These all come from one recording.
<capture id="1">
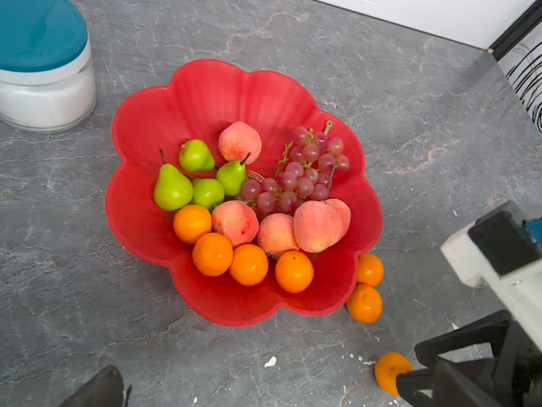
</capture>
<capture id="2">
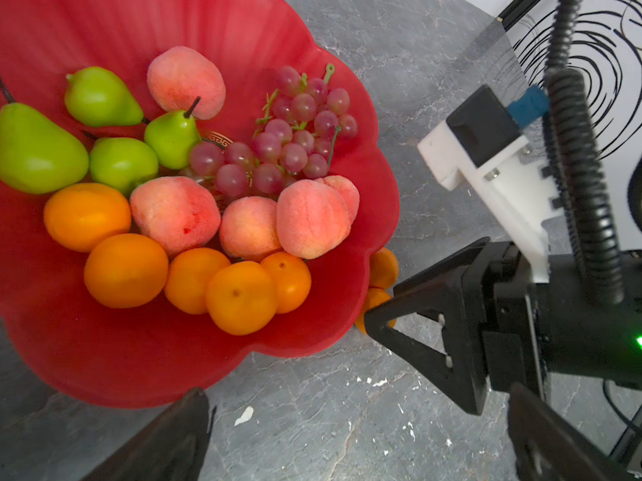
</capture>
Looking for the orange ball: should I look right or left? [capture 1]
right
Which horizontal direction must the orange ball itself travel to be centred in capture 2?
right
